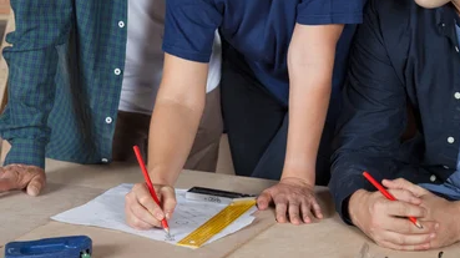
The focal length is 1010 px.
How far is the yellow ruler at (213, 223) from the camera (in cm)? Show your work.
Edges: (185, 247), (252, 198)
True size ≈ 15.5 cm
Apparent size = √((252 - 185)² + (247 - 198)²) = 83 px
Distance from the camera = focal length × true size / apparent size = 1010 × 15.5 / 83 = 188.6 cm
